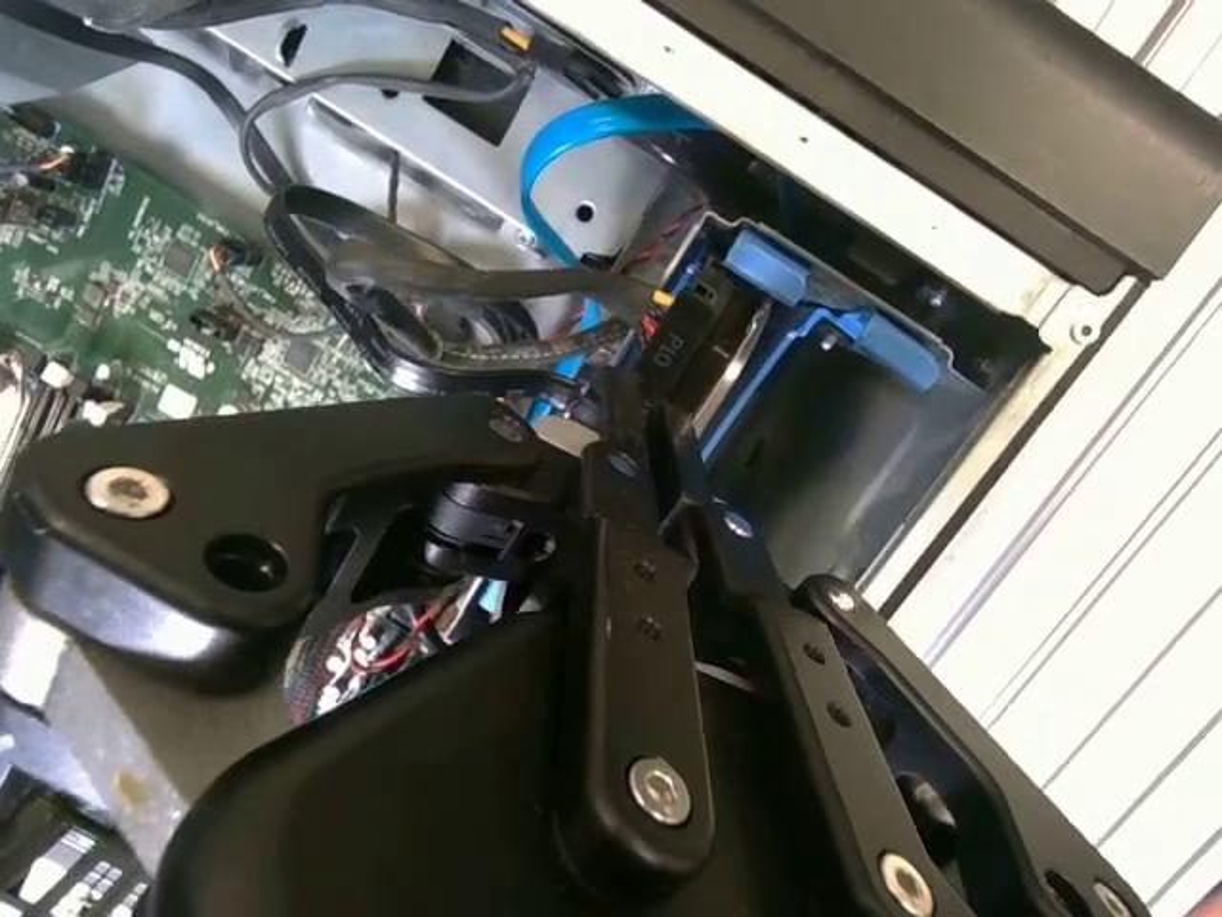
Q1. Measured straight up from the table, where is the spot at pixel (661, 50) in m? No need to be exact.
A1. It's 0.16 m up.

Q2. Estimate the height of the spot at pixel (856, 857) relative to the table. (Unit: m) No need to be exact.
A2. It's 0.25 m up.

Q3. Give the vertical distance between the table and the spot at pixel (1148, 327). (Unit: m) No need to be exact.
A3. It's 0.00 m up.

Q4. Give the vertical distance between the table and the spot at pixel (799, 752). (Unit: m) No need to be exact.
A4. It's 0.24 m up.

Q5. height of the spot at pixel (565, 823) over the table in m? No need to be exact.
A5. It's 0.25 m up.

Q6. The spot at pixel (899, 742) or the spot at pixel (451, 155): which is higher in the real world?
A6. The spot at pixel (899, 742) is higher.

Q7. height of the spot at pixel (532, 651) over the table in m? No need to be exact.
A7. It's 0.23 m up.

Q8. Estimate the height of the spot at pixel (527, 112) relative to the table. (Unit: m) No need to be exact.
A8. It's 0.09 m up.

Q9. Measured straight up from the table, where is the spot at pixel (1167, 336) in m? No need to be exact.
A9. Its height is 0.00 m.

